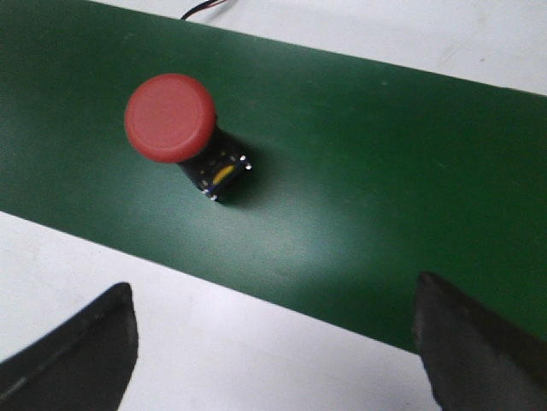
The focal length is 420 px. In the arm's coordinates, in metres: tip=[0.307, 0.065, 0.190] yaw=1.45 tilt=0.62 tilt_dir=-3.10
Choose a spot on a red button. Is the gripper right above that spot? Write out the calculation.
Red button: pixel (169, 111)
Where the gripper would land: (304, 308)
Gap right in the image ≈ -0.044 m
Gap up in the image ≈ 0.073 m
Image right, in the arm's axes = (cos(yaw), sin(yaw)) = (cos(1.45), sin(1.45)) = (0.121, 0.993)
Image up, in the arm's axes = (-sin(yaw), cos(yaw)) = (-0.993, 0.121)
Move = gap right × image right + gap up × image up = -0.044 × (0.121, 0.993) + 0.073 × (-0.993, 0.121) = (-0.078, -0.035) m
New position = tip + move = (0.307, 0.065) + (-0.078, -0.035) = (0.229, 0.030) m
Distance to move = √((-0.078)² + (-0.035)²) = 0.085 m
Lined up (within 0.02 m)? 0.085 ≥ 0.02, so no
